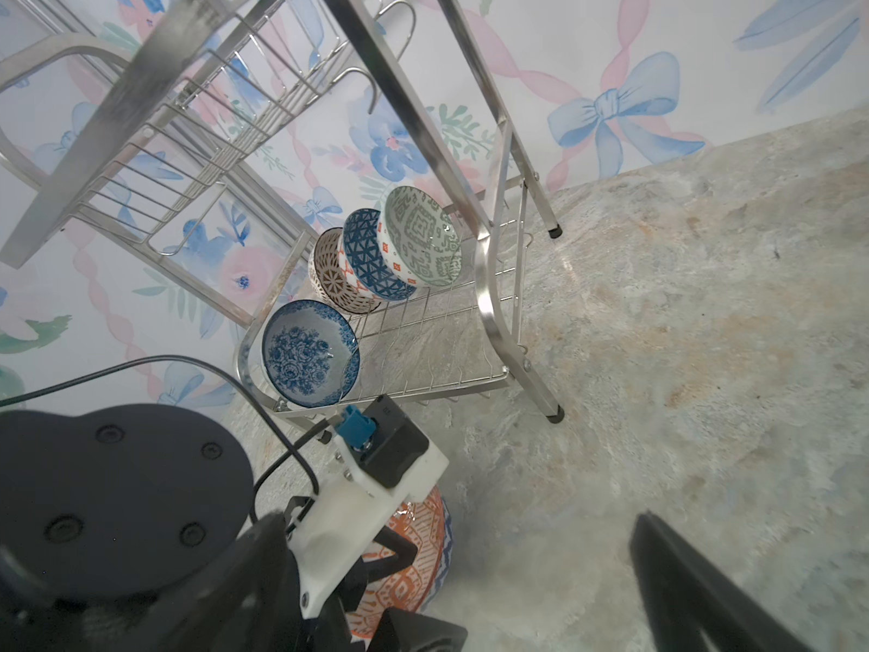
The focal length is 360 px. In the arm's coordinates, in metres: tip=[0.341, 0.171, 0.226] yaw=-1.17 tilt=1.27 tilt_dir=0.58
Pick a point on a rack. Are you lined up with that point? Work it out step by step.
Rack: pixel (105, 129)
Spot straight below the gripper: (629, 626)
Error right in the picture ≈ -0.115 m
Error up in the picture ≈ 0.147 m
Picture right, in the arm's axes = (cos(yaw), sin(yaw)) = (cos(-1.17), sin(-1.17)) = (0.390, -0.921)
Picture up, in the arm's axes = (-sin(yaw), cos(yaw)) = (0.921, 0.390)
Move = error right * picture right + error up * picture up = -0.115 * (0.390, -0.921) + 0.147 * (0.921, 0.390) = (0.091, 0.163) m
Target = tip + move = (0.341, 0.171) + (0.091, 0.163) = (0.432, 0.334) m
Distance to move = sqrt(0.091^2 + 0.163^2) = 0.187 m
Lined up (within 0.02 m)? 0.187 >= 0.02, so no
